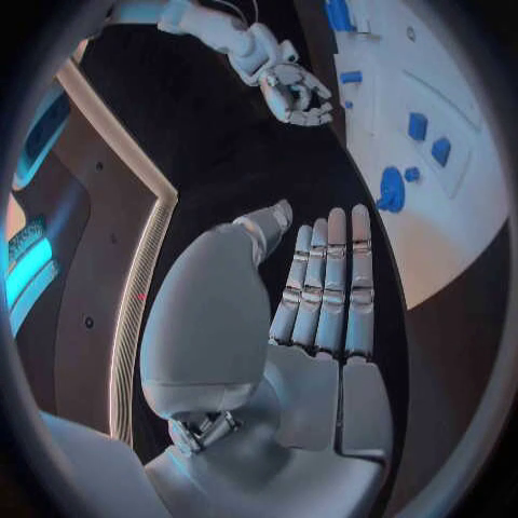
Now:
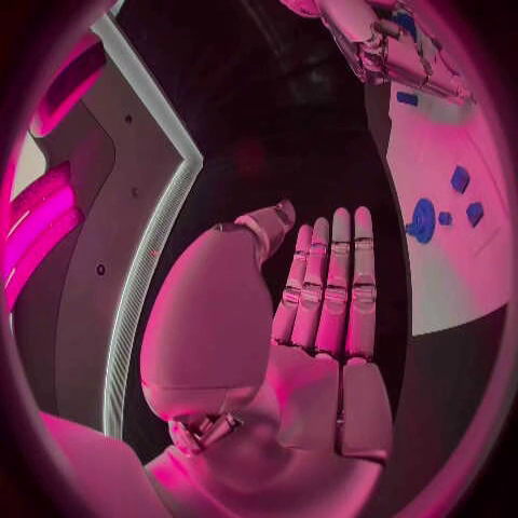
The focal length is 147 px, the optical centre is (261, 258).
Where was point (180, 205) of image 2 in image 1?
[160, 243]
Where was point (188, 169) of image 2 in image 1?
[163, 206]
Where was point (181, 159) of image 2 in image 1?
[155, 197]
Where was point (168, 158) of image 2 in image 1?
[142, 198]
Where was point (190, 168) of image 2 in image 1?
[165, 204]
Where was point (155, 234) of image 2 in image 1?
[139, 277]
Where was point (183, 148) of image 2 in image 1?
[156, 186]
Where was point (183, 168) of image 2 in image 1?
[159, 206]
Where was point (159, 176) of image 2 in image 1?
[135, 218]
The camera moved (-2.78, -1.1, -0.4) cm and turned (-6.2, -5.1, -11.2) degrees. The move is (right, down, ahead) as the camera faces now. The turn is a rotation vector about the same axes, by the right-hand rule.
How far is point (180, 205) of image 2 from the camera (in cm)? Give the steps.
Match in image 1: (160, 243)
Lens distortion: too large to triangulate
Estimated depth ≈ 154.1 cm
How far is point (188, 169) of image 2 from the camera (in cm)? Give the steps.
Match in image 1: (163, 206)
Lens distortion: too large to triangulate
Estimated depth ≈ 155.8 cm
